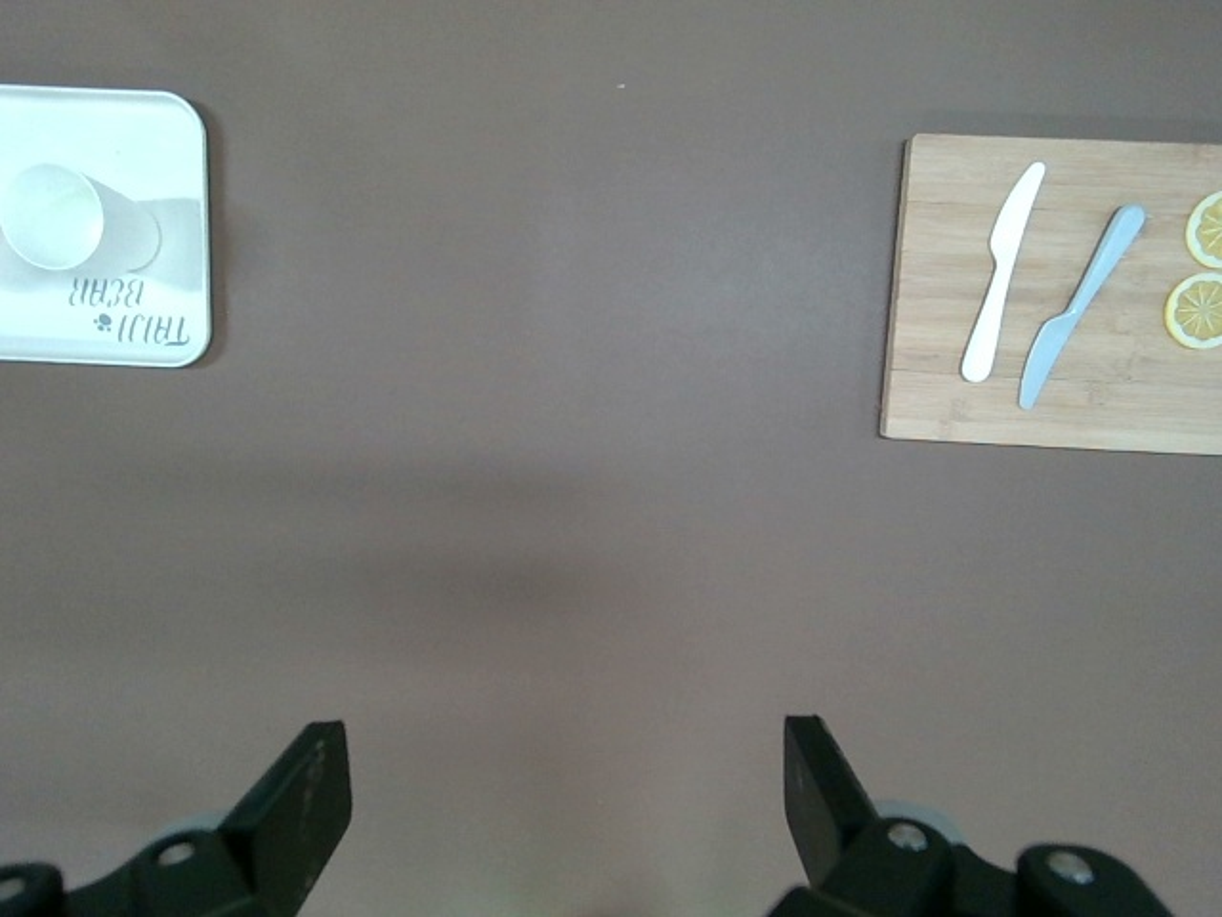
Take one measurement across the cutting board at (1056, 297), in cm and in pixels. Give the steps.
Physical size ≈ 23.8 cm
Opposite edges: (1050, 445), (1063, 140)
Apparent size = √((1063 − 1050)² + (445 − 140)²) = 305 px
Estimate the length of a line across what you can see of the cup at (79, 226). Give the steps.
Physical size ≈ 7.2 cm
Opposite edges: (76, 268), (83, 175)
Apparent size = √((83 − 76)² + (268 − 175)²) = 93 px
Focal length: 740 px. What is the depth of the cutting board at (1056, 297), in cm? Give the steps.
Distance from the camera = focal length × physical size ÷ apparent size = 740 × 23.8 ÷ 305 = 57.7 cm
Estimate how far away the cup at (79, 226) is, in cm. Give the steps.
Distance from the camera = focal length × physical size ÷ apparent size = 740 × 7.2 ÷ 93 = 57.3 cm
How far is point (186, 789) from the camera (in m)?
0.68
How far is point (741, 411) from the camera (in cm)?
61.3
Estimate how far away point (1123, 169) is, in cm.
56.7
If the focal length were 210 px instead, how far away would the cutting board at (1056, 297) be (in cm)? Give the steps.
Distance from the camera = focal length × physical size ÷ apparent size = 210 × 23.8 ÷ 305 = 16.4 cm
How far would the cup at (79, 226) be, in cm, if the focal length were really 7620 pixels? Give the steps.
Distance from the camera = focal length × physical size ÷ apparent size = 7620 × 7.2 ÷ 93 = 589.9 cm
